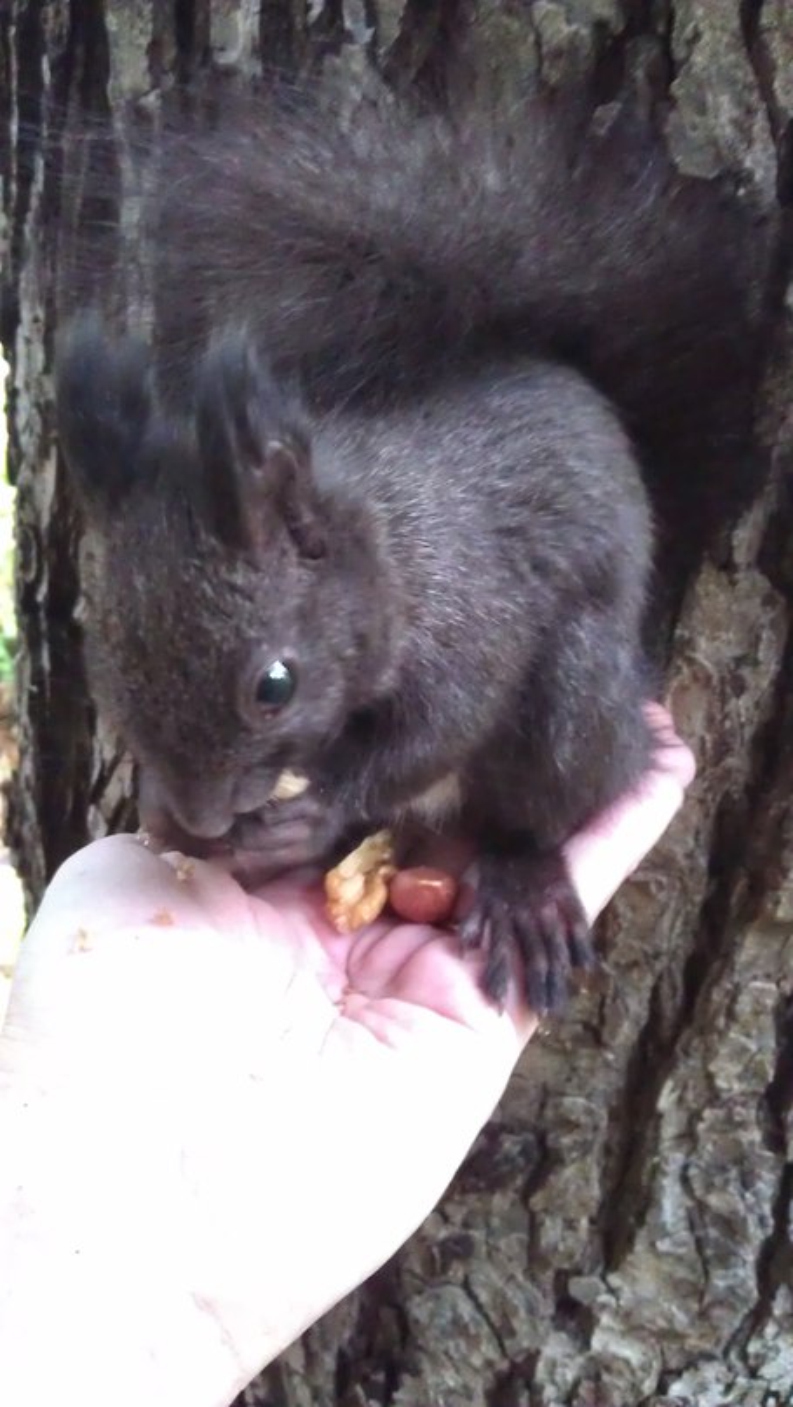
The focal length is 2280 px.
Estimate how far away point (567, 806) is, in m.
0.507
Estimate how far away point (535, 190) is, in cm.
47.7
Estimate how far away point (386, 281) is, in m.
0.480
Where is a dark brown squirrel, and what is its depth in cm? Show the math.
Position in the image: (406, 485)
Endpoints: (330, 855), (476, 115)
Size in the image = √((476 - 330)² + (855 - 115)²) = 754 px
Physical size ≈ 15.8 cm
Distance = focal length × physical size / size in the image = 2280 × 15.8 / 754 = 47.8 cm
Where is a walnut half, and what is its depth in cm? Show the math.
Position in the image: (361, 883)
Endpoints: (337, 931), (387, 830)
Size in the image = √((387 - 337)² + (931 - 830)²) = 113 px
Physical size ≈ 2.5 cm
Distance = focal length × physical size / size in the image = 2280 × 2.5 / 113 = 50.4 cm
